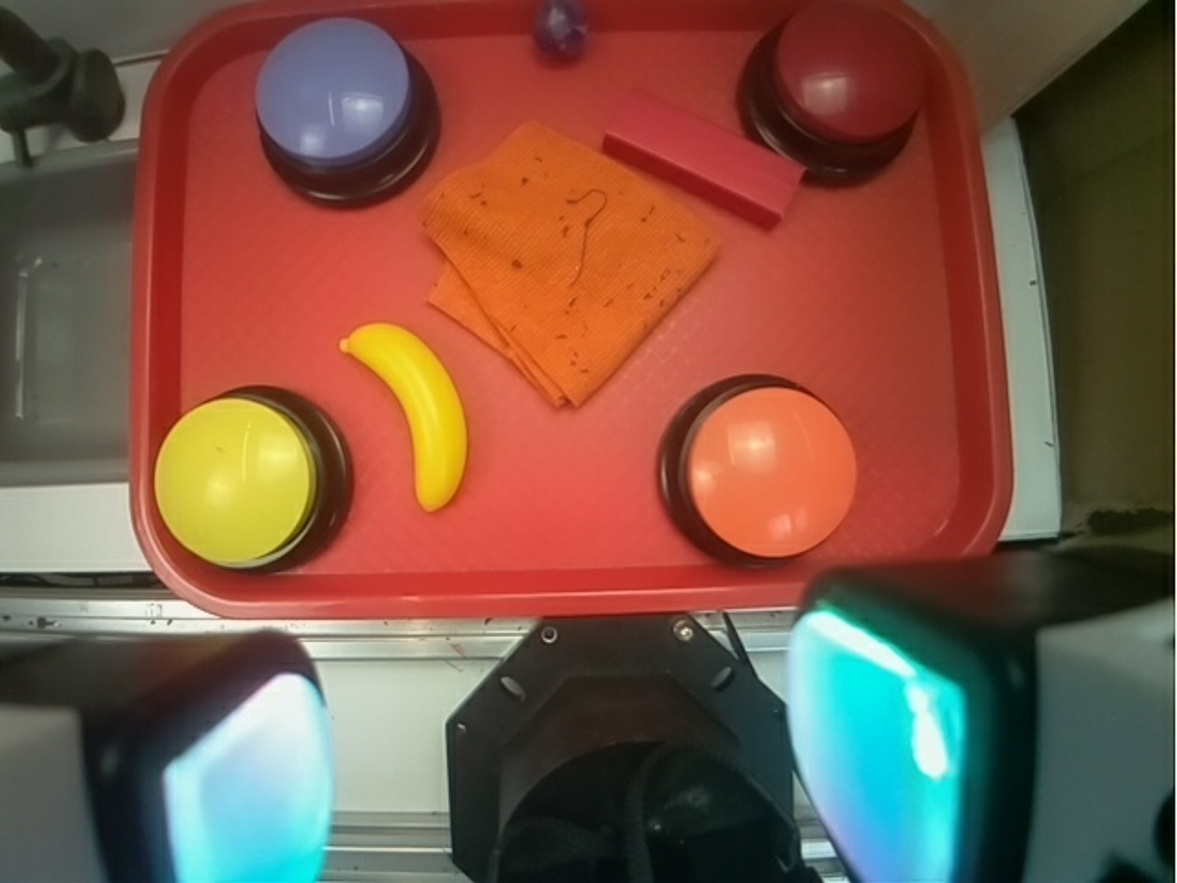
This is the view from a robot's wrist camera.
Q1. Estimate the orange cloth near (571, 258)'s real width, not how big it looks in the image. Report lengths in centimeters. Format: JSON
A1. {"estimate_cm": 10.9}

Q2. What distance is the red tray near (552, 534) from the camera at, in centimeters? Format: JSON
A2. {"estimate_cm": 28.1}

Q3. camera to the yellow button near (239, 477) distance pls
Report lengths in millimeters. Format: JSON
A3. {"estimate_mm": 245}

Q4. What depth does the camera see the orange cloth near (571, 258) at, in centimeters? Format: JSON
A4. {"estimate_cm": 26.7}

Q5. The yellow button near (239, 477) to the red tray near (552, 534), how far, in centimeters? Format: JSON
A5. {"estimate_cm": 13.6}

